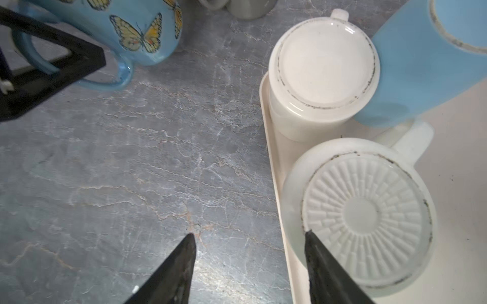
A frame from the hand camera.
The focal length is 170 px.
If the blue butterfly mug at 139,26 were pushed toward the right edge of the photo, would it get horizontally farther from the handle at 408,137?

no

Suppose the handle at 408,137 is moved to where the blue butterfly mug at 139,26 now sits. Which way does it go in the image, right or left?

left

